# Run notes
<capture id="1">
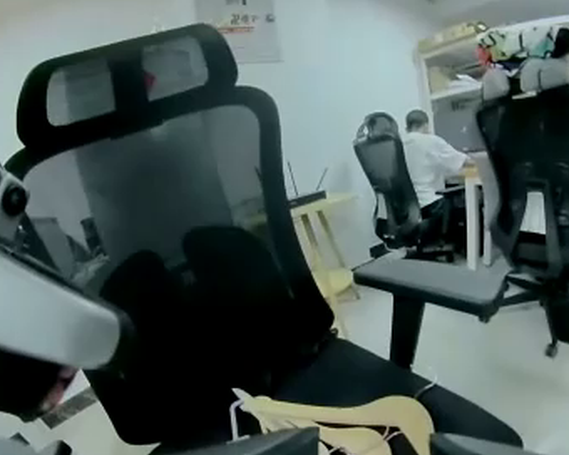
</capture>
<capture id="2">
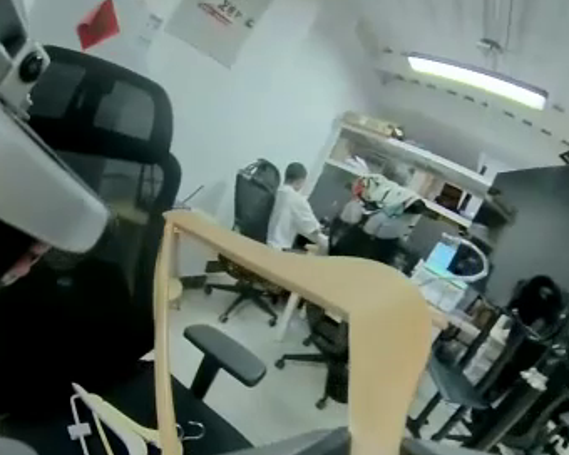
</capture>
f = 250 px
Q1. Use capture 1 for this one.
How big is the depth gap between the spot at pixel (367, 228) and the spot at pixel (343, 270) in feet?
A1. 1.4 feet

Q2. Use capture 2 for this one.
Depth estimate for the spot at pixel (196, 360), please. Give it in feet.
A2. 4.5 feet

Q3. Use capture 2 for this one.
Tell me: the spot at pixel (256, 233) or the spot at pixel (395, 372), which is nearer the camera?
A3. The spot at pixel (395, 372)

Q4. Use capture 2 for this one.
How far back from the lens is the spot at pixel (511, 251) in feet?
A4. 2.6 feet

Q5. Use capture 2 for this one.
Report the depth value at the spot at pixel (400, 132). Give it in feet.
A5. 8.2 feet

